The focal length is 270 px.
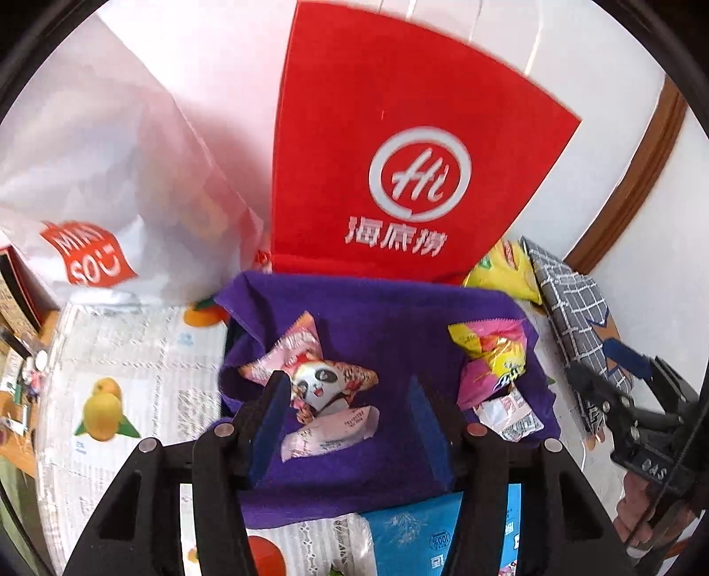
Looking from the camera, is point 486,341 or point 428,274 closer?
point 486,341

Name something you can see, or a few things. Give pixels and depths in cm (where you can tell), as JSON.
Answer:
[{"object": "yellow-pink chip bag", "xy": [492, 355], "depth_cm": 22.8}, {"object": "small pink packet", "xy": [330, 432], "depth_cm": 17.6}, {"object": "white plastic bag", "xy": [111, 186]}, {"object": "red paper bag", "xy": [399, 177], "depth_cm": 19.1}, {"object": "purple cloth", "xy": [377, 319], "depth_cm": 29.0}, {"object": "white-red packet", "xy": [510, 412], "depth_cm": 23.1}]

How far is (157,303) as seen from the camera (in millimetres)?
224

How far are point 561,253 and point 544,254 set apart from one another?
0.479 feet

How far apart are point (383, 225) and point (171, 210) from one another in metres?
0.17

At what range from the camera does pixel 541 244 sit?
1.544 feet

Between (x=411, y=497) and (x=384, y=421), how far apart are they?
0.08 meters

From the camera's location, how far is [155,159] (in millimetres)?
126

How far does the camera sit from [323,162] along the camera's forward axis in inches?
6.91

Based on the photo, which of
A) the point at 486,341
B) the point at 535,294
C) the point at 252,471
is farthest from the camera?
the point at 535,294

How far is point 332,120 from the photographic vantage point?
14.9 cm

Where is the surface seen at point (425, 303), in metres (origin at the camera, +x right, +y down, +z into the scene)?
(0.087, -0.005, 0.303)

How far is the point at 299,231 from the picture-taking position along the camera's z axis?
0.23 metres

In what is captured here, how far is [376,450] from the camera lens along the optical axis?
21.2cm

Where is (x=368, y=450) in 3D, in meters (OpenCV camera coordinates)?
(0.016, 0.122, 0.211)

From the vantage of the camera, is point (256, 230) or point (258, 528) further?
point (256, 230)

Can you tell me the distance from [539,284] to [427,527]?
409mm

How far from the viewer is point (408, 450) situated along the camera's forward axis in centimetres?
21.6
